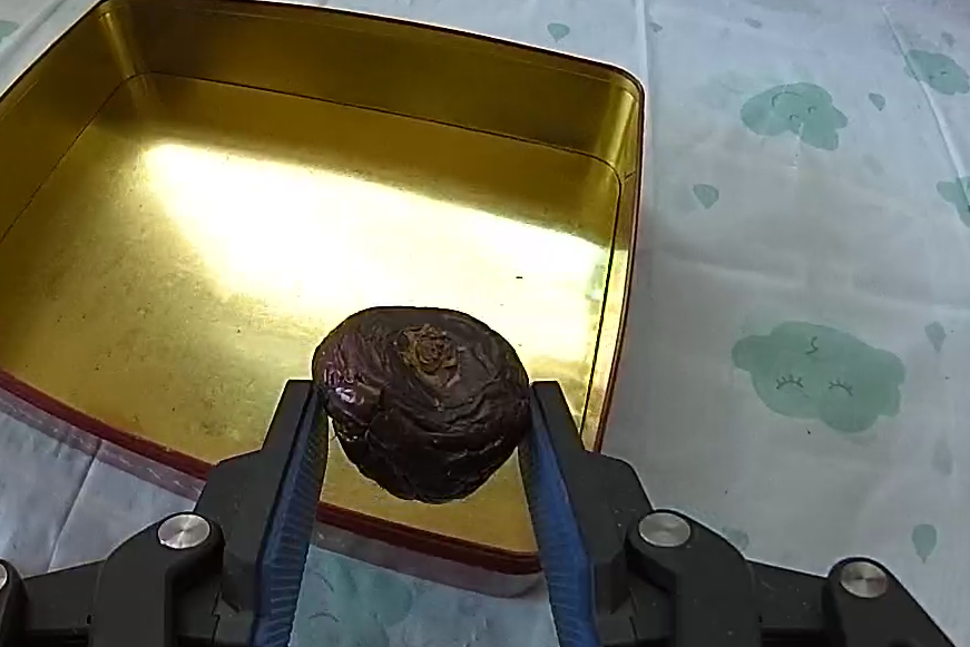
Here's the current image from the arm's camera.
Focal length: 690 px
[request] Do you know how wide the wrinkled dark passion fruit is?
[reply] To grasp the wrinkled dark passion fruit, the gripper must open about 3.7 cm.
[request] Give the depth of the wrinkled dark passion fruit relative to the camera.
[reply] Along the camera's viewing axis, the wrinkled dark passion fruit is 10.7 cm out.
